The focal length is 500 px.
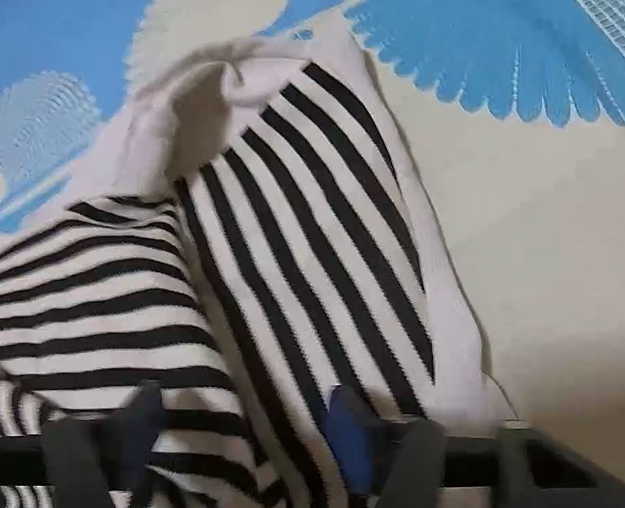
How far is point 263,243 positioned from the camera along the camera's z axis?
22.2 centimetres

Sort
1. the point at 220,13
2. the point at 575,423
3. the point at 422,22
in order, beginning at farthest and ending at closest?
the point at 220,13 > the point at 422,22 > the point at 575,423

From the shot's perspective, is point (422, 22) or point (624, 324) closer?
point (624, 324)

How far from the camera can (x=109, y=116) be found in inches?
12.39

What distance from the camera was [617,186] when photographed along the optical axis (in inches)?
7.24

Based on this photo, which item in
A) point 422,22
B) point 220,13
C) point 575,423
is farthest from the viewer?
point 220,13

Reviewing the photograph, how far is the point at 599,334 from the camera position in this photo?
168 mm

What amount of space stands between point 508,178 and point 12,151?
36.1 centimetres

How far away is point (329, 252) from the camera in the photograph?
0.691 feet

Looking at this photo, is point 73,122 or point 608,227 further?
point 73,122

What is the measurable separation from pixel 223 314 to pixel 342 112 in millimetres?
107

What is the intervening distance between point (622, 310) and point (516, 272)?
0.154 feet

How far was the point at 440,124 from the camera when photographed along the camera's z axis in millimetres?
224

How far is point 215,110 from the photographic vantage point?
0.249m

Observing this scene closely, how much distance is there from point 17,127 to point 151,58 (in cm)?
14.4

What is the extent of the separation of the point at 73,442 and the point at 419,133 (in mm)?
198

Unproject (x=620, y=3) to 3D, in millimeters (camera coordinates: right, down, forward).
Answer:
(172, -137, 211)

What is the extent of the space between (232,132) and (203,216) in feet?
0.158

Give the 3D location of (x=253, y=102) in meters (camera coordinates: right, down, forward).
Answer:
(-0.029, -0.079, 0.250)

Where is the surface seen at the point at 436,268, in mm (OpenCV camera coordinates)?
(50, 5, 197)

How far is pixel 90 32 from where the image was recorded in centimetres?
36.9

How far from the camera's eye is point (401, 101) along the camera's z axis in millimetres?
236

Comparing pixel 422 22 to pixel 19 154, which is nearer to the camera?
pixel 422 22
